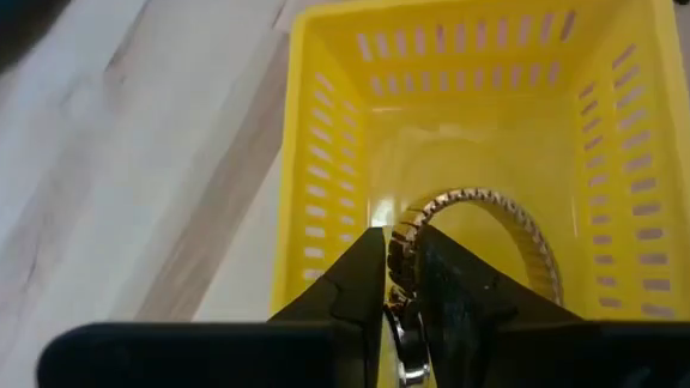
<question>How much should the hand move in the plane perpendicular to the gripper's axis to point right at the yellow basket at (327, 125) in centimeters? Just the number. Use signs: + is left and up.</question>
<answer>2.4, 2.4</answer>
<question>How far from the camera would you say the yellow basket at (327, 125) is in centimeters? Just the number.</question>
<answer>14.4</answer>
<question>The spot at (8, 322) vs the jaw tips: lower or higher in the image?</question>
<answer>lower</answer>
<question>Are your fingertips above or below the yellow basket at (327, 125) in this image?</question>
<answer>below</answer>
